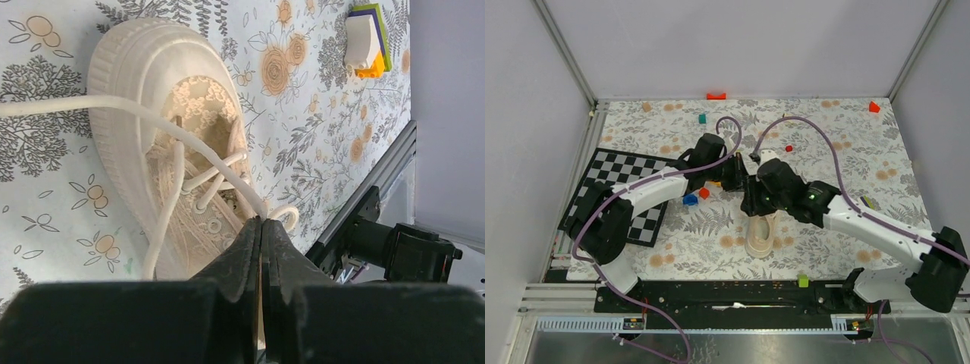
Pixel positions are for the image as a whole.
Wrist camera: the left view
Q: What is the distance between the camera and the sneaker seen at (x=129, y=68) in cm? Just the number.
A: 17.4
Q: Camera-to-pixel (x=270, y=41) range in cm? Just the number.
A: 30.4
Q: Checking: how far is pixel (x=380, y=20) from my camera right now in cm? Just the number.
A: 38.8
Q: Which one's further back, pixel (x=35, y=167) or pixel (x=277, y=39)?
A: pixel (x=277, y=39)
Q: Let me know the depth of pixel (x=178, y=198). Give it in cm. Just the number.
A: 19.3
